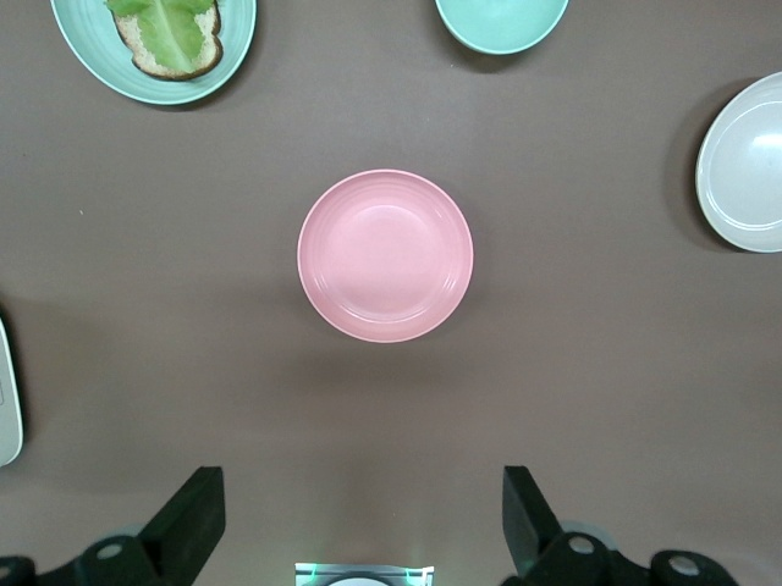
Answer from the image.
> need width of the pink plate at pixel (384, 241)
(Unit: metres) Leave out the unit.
0.197
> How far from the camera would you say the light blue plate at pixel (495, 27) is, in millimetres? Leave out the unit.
487
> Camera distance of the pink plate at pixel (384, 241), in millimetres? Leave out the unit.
551
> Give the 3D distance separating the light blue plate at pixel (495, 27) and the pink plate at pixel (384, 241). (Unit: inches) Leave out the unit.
9.9
